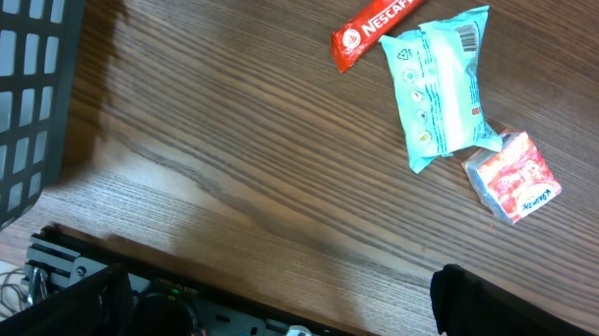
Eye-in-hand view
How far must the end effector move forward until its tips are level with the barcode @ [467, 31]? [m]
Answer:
0.196 metres
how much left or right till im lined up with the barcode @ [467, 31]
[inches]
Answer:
5.5 inches to the right
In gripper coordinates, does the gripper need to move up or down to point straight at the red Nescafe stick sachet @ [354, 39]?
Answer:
up
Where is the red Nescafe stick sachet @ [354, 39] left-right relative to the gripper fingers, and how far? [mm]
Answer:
58 millimetres to the right
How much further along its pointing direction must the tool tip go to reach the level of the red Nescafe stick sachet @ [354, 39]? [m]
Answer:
0.216 metres
